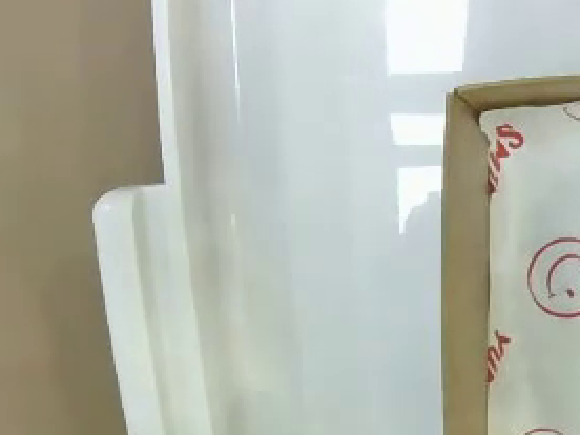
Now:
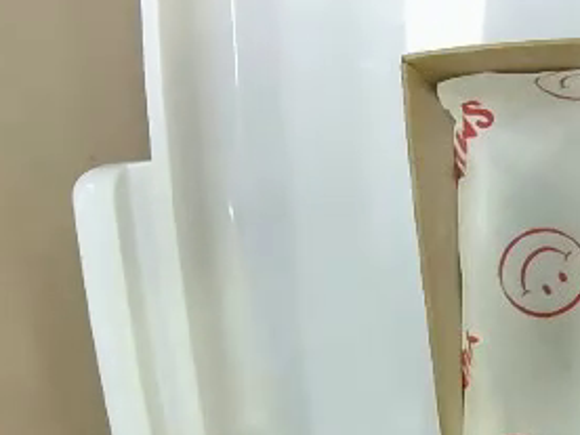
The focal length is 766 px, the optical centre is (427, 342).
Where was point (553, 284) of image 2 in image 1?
[576, 288]
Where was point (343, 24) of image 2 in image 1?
[387, 56]
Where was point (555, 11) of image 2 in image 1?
[576, 45]
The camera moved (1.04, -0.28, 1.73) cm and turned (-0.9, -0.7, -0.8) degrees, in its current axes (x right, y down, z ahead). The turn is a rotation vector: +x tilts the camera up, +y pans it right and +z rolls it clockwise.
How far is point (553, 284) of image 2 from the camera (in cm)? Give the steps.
Match in image 1: (576, 288)
Lens distortion: small
Without the rotation = (576, 288) rotated by (0.9, 0.7, 0.8) degrees = (587, 278)
Disparity in x = 587 − 553 = 34 px
Pixels from centre = 587 − 427 = 160 px
Depth = (focal length × move right − pixels from centre × move ahead) ÷ disparity = (766 × 1.04 − 160 × 1.73) ÷ 34 = (796.64 − 276.8) ÷ 34 = 519.84 ÷ 34 = 15.3 cm
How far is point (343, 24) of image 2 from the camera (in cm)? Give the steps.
Match in image 1: (387, 56)
Lens distortion: too large to triangulate
Depth ≈ 13.7 cm
